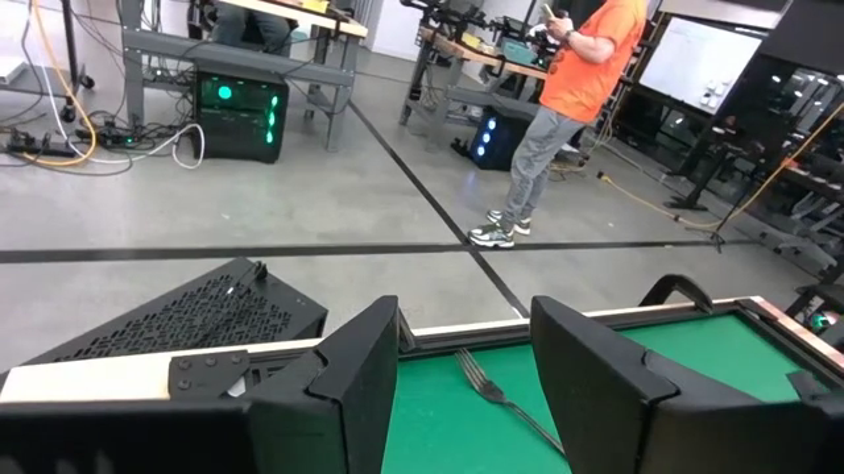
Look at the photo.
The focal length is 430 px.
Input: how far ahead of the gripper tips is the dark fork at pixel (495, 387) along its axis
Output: 28.2 centimeters
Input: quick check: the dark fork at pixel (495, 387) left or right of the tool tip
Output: Right
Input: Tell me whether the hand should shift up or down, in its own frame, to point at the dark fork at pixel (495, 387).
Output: Down
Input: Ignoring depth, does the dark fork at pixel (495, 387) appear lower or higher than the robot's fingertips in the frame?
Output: Lower
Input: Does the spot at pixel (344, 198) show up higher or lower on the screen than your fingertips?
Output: Higher
